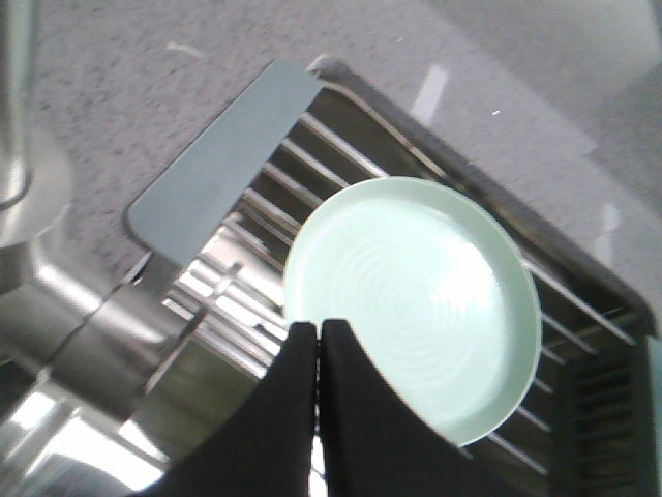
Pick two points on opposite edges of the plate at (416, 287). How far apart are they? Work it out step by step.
True span ~ 18.2 cm
Edge pixels: (315, 212), (533, 375)
Span in the image = sqrt((533 - 315)**2 + (375 - 212)**2) = 272 px
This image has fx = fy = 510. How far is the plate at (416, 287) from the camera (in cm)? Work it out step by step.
Distance from the camera = focal length * true span / span in the image = 510 * 18.2 / 272 = 34.1 cm
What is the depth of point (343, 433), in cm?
7.2
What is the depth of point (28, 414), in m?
0.209
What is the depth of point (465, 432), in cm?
32.6
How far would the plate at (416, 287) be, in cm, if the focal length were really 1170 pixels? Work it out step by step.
Distance from the camera = focal length * true span / span in the image = 1170 * 18.2 / 272 = 78.3 cm
